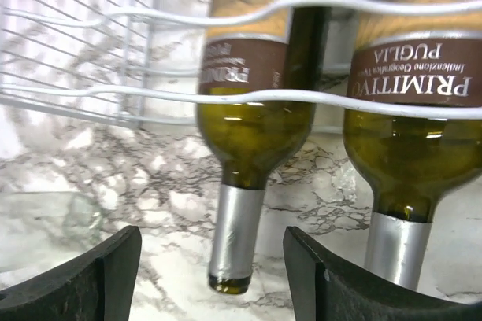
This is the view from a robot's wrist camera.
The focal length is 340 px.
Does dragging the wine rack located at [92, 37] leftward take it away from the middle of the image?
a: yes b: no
a
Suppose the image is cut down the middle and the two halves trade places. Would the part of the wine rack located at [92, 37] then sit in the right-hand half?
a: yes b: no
a
